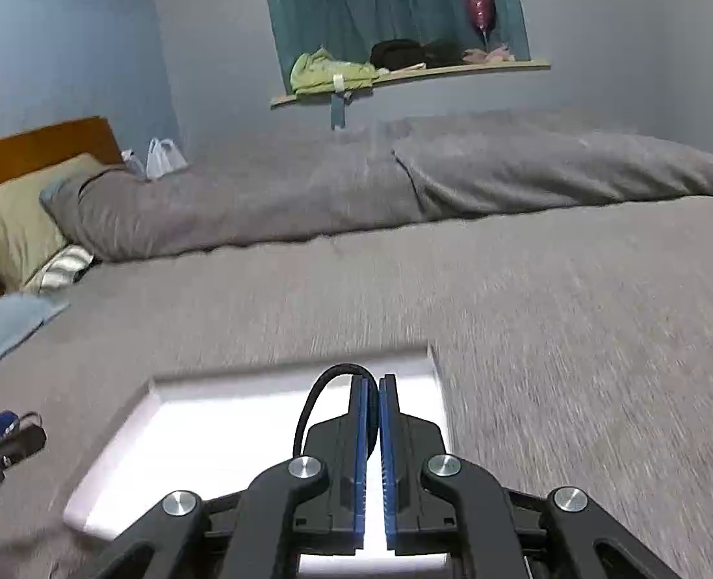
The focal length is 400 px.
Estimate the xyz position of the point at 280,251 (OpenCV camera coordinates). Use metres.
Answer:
(-0.143, -0.072, 0.742)

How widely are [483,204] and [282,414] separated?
1.673 feet

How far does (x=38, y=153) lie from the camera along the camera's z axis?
113.6cm

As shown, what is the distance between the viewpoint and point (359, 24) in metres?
2.341

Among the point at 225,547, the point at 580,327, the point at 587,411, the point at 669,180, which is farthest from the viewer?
the point at 669,180

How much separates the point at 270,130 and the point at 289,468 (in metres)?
2.403

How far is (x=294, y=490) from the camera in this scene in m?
0.072

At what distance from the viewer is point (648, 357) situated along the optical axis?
267 millimetres

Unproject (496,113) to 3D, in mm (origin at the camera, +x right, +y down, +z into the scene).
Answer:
(454, -580, 1169)

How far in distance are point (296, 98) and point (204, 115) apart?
613 mm

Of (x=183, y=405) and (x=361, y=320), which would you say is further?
(x=361, y=320)

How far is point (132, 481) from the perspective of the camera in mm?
279

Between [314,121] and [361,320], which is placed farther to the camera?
[314,121]

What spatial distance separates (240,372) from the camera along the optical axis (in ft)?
1.160

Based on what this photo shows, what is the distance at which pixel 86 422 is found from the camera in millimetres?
364

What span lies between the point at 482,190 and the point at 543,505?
0.662 metres

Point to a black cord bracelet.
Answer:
(314, 394)

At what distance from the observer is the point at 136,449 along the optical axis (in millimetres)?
320
